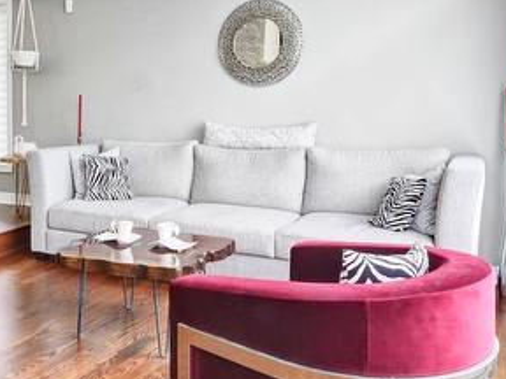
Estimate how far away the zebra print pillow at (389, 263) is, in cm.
163.7
